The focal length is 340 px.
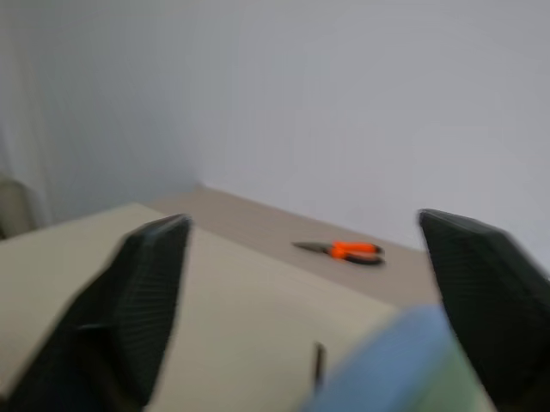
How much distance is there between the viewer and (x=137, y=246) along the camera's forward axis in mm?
70

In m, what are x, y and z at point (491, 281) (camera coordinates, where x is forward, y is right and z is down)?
(0.067, 0.044, 0.015)

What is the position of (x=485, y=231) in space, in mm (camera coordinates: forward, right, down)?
(73, 46, 6)

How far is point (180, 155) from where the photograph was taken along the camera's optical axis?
2.928ft

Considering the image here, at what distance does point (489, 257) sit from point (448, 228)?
16mm

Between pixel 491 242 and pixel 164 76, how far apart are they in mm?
890

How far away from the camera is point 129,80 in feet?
2.961

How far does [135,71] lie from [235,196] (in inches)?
16.70

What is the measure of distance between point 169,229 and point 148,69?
0.898 metres

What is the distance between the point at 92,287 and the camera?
0.063 meters

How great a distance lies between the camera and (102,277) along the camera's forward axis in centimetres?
6.5

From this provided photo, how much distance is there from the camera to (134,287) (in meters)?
0.063

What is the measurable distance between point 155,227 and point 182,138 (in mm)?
834

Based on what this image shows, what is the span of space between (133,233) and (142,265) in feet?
0.033

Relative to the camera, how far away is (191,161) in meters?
0.879

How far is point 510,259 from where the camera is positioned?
0.214 ft

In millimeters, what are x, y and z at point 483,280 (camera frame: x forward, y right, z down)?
(69, 44, 15)

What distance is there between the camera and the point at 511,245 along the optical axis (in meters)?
0.068
